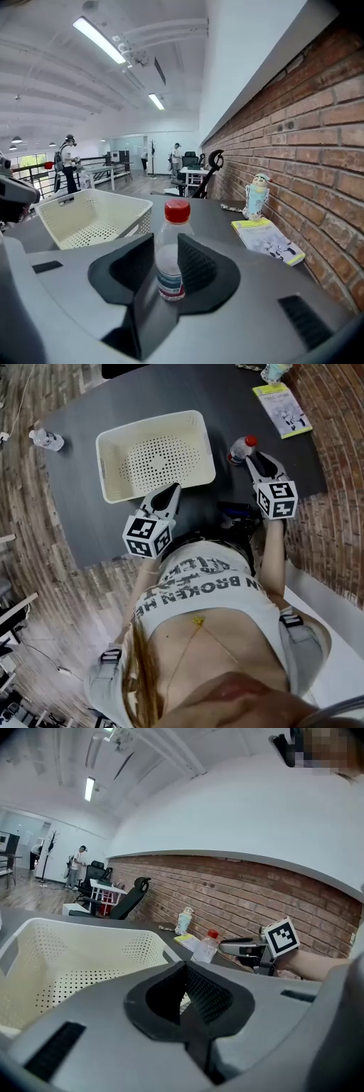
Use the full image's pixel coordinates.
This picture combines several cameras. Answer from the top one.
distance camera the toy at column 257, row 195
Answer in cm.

About 44.9cm from the camera.

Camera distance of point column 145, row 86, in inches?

It's about 82.0in away.

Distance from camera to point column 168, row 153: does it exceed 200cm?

yep

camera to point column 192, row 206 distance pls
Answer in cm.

Somewhere near 61.4cm.

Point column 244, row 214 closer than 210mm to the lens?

nope

